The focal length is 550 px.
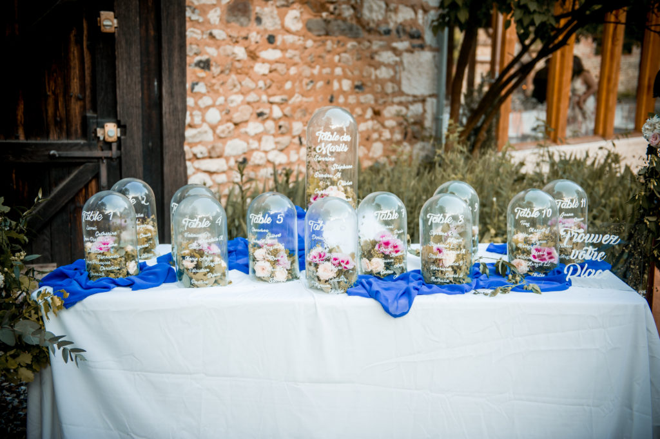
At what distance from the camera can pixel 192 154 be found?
4520 mm

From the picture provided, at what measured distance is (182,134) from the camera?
3908mm

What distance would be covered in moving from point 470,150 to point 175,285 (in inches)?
178

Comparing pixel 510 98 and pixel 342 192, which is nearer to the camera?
pixel 342 192

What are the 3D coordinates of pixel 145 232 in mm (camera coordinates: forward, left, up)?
(2576, 858, -60)

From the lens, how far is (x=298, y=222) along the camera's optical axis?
8.71 ft

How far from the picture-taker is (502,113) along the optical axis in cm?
674

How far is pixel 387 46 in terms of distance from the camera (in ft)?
17.8

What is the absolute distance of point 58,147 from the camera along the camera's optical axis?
3506mm

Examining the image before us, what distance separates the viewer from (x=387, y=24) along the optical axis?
212 inches

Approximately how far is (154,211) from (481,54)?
18676 millimetres

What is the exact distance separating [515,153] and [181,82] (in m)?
4.61

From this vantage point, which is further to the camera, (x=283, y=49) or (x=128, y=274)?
(x=283, y=49)

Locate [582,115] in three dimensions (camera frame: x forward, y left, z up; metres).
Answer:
(8.48, -3.86, 1.59)

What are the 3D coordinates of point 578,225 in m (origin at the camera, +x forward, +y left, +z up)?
(2.38, -1.07, -0.03)

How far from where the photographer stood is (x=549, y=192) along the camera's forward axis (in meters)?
2.41

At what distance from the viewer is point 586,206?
7.81 feet

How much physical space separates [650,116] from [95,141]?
313cm

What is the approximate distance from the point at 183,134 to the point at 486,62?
1287 centimetres

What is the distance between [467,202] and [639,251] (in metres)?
0.97

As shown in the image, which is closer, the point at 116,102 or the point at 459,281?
the point at 459,281

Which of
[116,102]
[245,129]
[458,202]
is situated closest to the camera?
[458,202]

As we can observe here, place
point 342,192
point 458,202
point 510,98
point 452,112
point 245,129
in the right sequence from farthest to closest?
1. point 510,98
2. point 452,112
3. point 245,129
4. point 342,192
5. point 458,202
